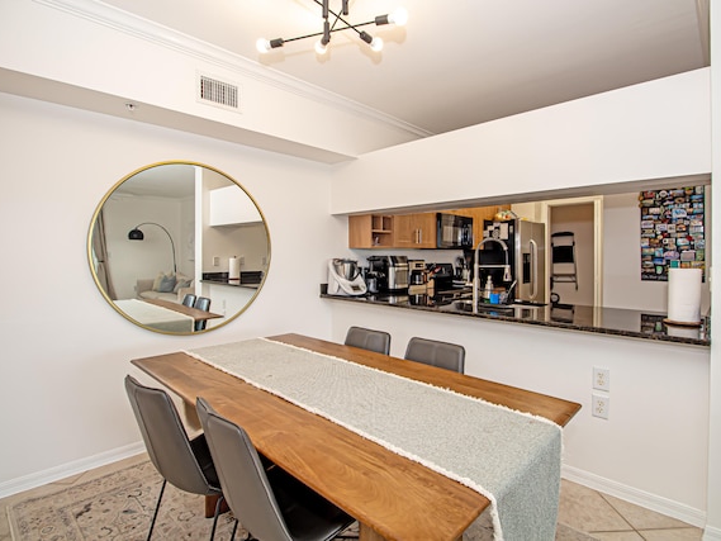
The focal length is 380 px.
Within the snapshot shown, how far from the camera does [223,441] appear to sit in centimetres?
111

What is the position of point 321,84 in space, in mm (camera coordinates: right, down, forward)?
(-317, -1512, 3108)

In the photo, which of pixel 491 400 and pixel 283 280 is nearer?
pixel 491 400

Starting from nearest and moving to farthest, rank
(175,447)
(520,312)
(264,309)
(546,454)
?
1. (546,454)
2. (175,447)
3. (520,312)
4. (264,309)

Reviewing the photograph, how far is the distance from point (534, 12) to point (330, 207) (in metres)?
2.31

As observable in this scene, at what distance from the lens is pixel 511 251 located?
4.67 meters

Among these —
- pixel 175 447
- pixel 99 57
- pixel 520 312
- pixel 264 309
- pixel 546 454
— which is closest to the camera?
pixel 546 454

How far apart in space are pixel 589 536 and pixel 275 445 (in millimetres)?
1667

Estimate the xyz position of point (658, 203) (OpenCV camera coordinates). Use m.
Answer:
(3.12, -0.70, 3.96)

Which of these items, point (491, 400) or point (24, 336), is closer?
point (491, 400)

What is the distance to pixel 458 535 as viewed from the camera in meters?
0.80

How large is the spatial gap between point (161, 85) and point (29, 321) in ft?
5.30

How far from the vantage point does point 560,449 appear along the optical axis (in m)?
1.27

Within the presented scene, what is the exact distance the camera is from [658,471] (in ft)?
6.51

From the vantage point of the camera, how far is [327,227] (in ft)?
12.6

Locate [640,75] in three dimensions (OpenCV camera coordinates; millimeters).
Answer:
(2150, -1498, 2902)

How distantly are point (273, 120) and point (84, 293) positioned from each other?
1.76m

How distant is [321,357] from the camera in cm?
212

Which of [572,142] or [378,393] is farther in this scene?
[572,142]

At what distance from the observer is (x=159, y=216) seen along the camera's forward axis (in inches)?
109

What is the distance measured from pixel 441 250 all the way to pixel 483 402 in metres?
3.93

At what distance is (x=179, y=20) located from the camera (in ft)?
7.53

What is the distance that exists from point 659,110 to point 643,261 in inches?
109
